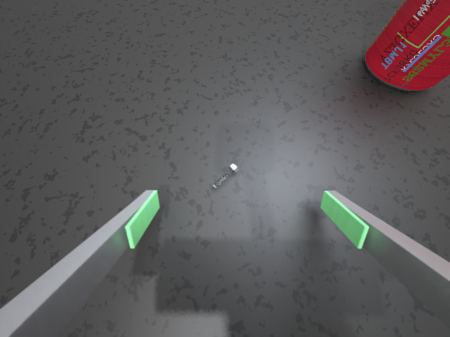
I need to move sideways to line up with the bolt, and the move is 9mm to the left.
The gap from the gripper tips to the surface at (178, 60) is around 155mm.
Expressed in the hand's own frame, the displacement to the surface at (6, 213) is 160mm to the left, 15mm down and 6mm forward.
